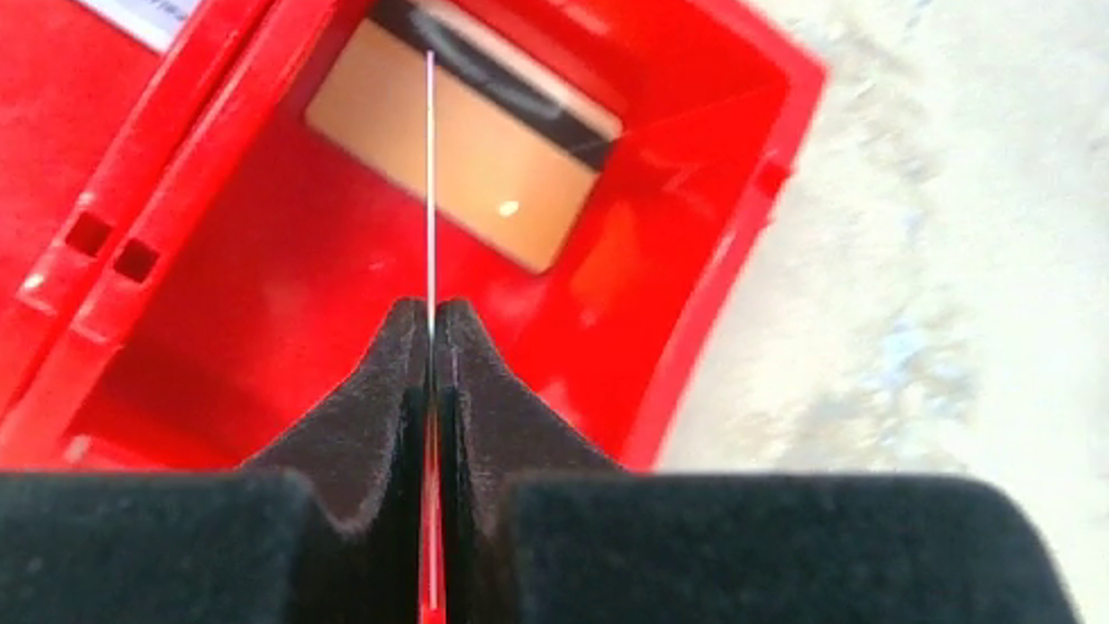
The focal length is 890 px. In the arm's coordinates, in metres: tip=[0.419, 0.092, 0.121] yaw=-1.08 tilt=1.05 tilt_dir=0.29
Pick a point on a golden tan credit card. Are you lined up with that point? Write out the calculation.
Golden tan credit card: pixel (521, 152)
Going straight down, the gripper lands at: (310, 321)
Gap right in the image ≈ 0.061 m
Gap up in the image ≈ 0.050 m
Image right, in the arm's axes = (cos(yaw), sin(yaw)) = (cos(-1.08), sin(-1.08)) = (0.471, -0.882)
Image up, in the arm's axes = (-sin(yaw), cos(yaw)) = (0.882, 0.471)
Move = gap right · image right + gap up · image up = 0.061 · (0.471, -0.882) + 0.050 · (0.882, 0.471) = (0.073, -0.030) m
New position = tip + move = (0.419, 0.092) + (0.073, -0.030) = (0.492, 0.062) m
Distance to move = √(0.073² + (-0.030)²) = 0.079 m
Lined up (within 0.02 m)? 0.079 ≥ 0.02, so no
